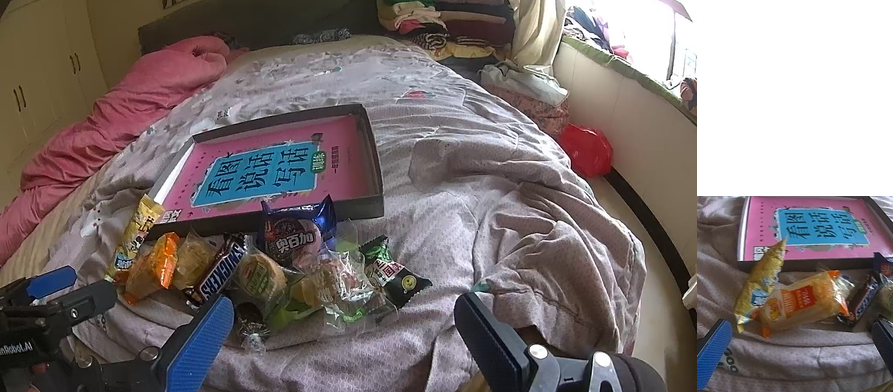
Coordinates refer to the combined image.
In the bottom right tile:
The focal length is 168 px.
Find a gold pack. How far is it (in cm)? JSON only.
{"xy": [763, 276], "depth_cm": 17.1}
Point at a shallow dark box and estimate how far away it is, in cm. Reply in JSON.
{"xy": [888, 219], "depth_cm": 33.1}
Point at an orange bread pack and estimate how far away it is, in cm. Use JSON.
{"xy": [803, 301], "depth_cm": 17.1}
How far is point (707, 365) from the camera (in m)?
0.07
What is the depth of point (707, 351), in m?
0.07
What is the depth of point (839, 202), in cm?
38.7
